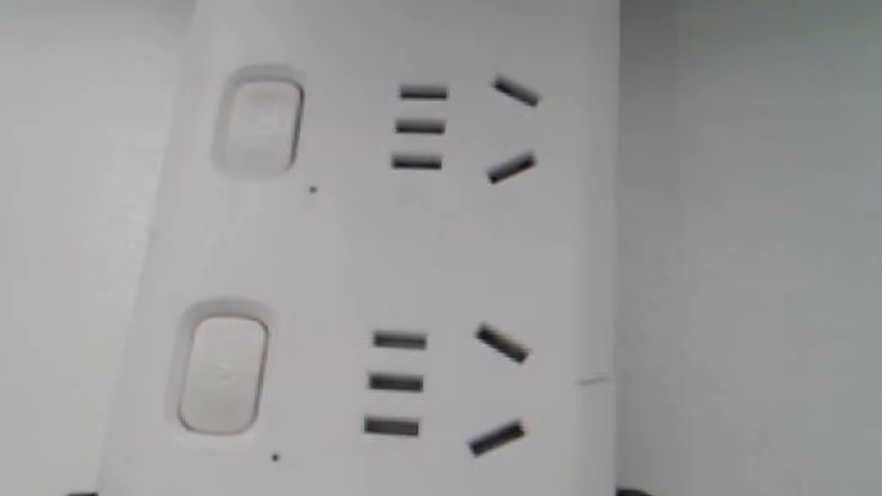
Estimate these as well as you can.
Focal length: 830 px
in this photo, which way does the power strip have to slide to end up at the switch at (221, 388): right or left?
left
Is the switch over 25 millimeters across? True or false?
false
